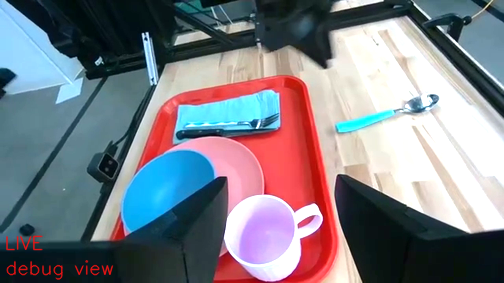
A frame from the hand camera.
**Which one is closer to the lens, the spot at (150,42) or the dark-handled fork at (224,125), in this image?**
the dark-handled fork at (224,125)

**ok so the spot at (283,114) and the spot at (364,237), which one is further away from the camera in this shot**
the spot at (283,114)

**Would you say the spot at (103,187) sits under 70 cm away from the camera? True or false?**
true

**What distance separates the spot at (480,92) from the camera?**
47.0 cm

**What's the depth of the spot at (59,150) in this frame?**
206.0 cm

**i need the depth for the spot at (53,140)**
215.0 cm

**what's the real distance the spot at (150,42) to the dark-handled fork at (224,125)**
38.4 cm

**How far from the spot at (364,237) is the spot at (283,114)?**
46.9 cm

